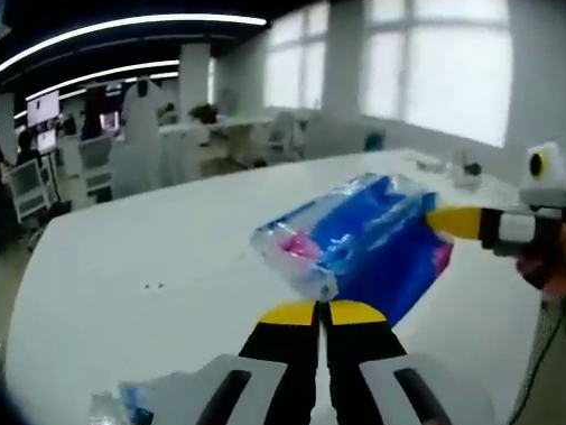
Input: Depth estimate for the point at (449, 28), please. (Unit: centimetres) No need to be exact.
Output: Roughly 131 cm
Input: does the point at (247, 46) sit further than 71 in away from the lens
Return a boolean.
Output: True
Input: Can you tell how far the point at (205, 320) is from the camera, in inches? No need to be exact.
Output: Roughly 14 in
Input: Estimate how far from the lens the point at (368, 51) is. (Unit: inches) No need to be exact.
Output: Roughly 85 in
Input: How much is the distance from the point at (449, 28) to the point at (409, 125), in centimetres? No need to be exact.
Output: Roughly 115 cm
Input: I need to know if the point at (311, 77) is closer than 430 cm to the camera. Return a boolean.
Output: True
